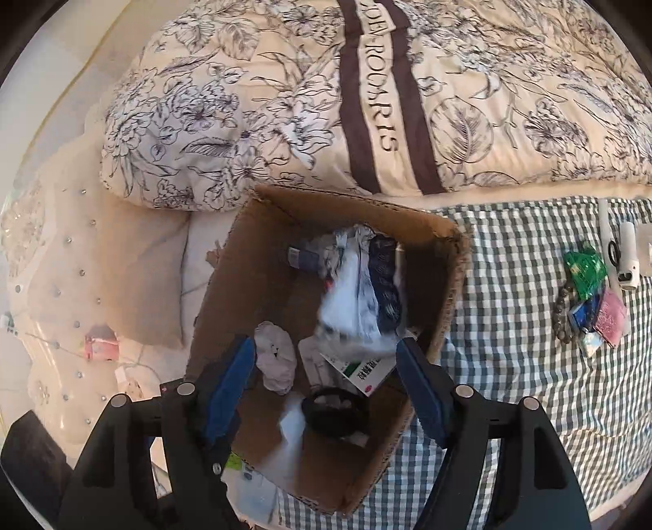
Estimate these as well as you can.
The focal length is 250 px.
Operator: Nearer to camera: the surface at x=176, y=346, or the surface at x=315, y=97?
Robot: the surface at x=315, y=97
Operator: Does the duvet located at x=285, y=102 sit beyond the 70 centimetres mark from the camera? Reply YES or NO.
Robot: NO
Operator: Checking: how far is the surface at x=162, y=154 from my camera right now? I need it in cm. No need to be exact.
Robot: 34 centimetres
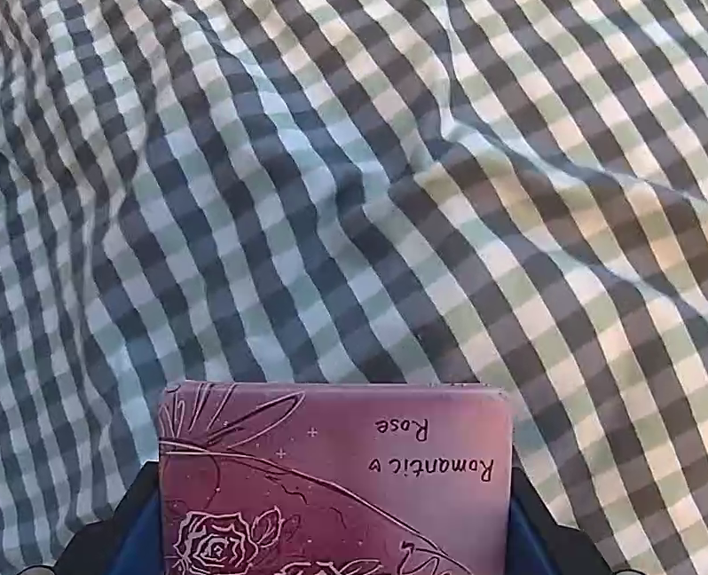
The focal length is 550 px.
Operator: Nearer to camera: the purple tin located at x=335, y=533, or the surface at x=530, y=159?
Robot: the purple tin located at x=335, y=533
Operator: Does the sheet located at x=513, y=90 sit beyond the 8 centimetres mark from the camera? Reply YES or NO.
Robot: YES
Operator: Checking: how far is the surface at x=183, y=190 from my camera right now? I need it in cm. No need to be exact.
Robot: 18 centimetres
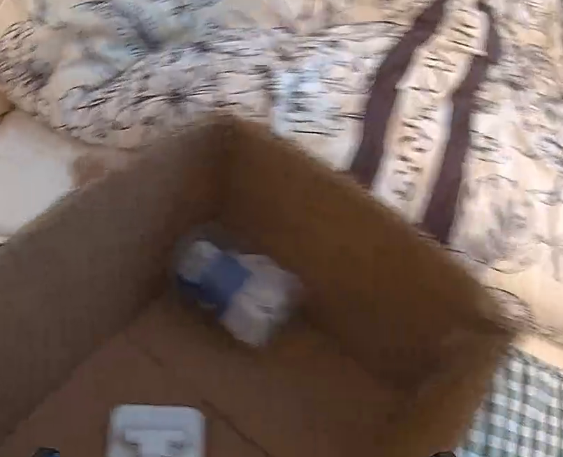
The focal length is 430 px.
Operator: Does the surface at x=211, y=431 sit beyond the 60 centimetres mark from the camera? Reply YES or NO.
Robot: NO
Operator: Checking: how far is the open box located at x=408, y=314 from my camera right now? I need it in cm. No need to be exact.
Robot: 26 centimetres
